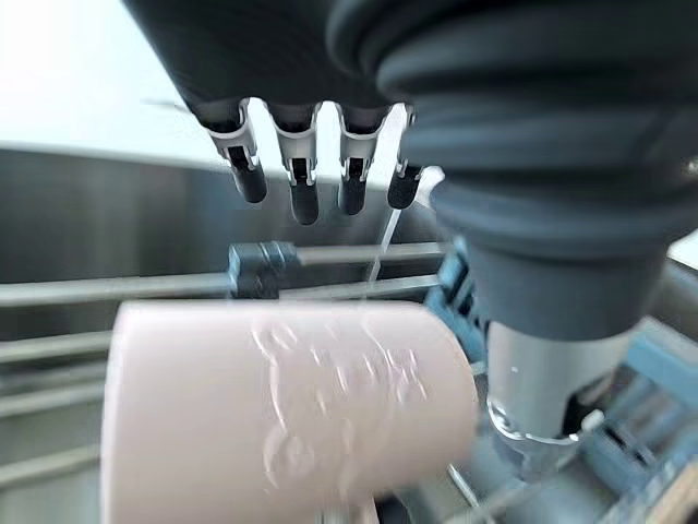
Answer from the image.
pixel (244, 372) depth = 2.8 inches
estimated 3D distance, pixel (365, 80) to pixel (228, 424) = 2.7 inches
depth of pixel (252, 371) = 2.8 inches
farther object (pixel (365, 80) | pixel (437, 443)) = pixel (437, 443)
